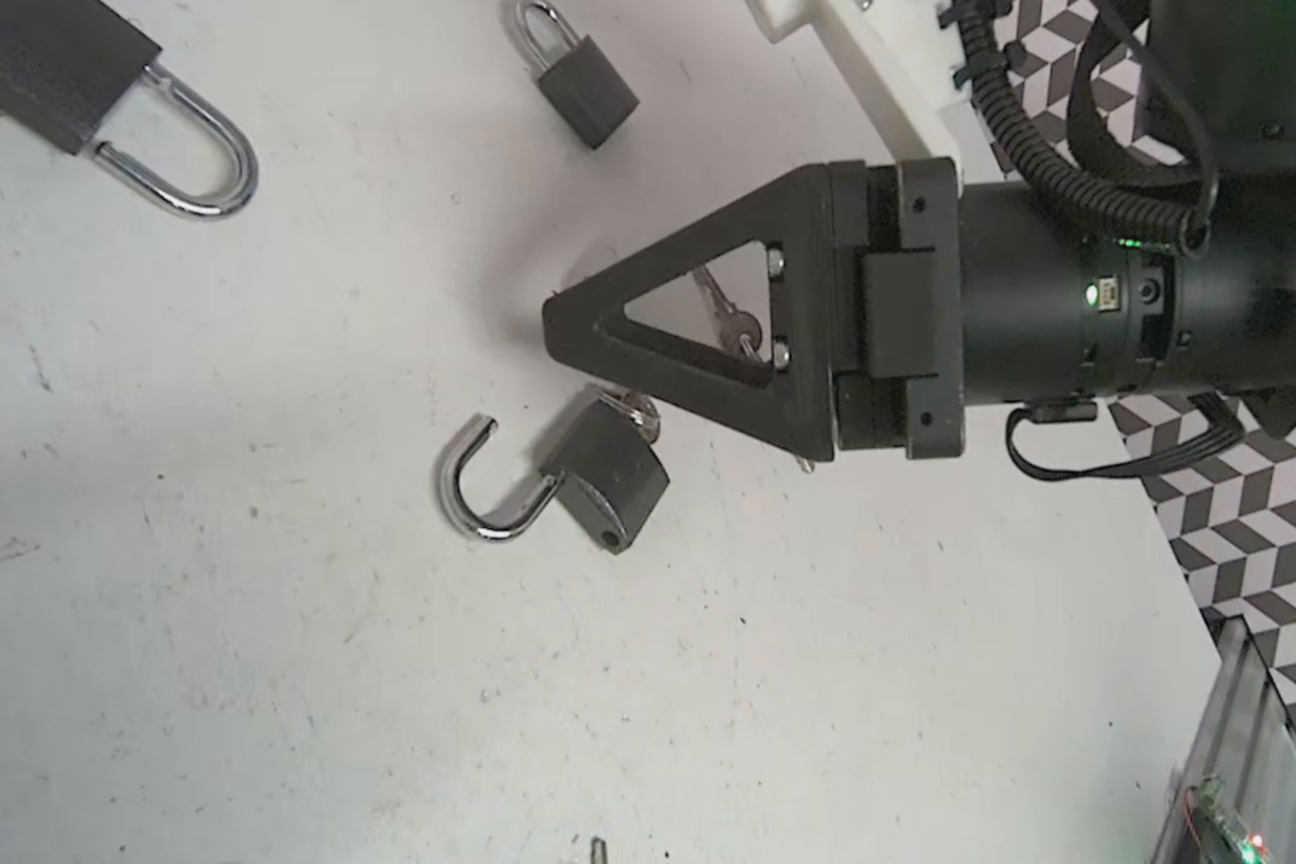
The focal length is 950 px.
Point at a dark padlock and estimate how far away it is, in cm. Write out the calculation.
Pixel: (583, 87)
Edge pixels: (517, 0), (617, 129)
Size in pixels = sqrt((617 - 517)^2 + (129 - 0)^2) = 163 px
Physical size ≈ 5.5 cm
Distance = focal length * physical size / size in pixels = 950 * 5.5 / 163 = 32.1 cm
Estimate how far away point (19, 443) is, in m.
0.174
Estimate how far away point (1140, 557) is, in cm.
57.8
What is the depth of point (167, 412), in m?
0.195
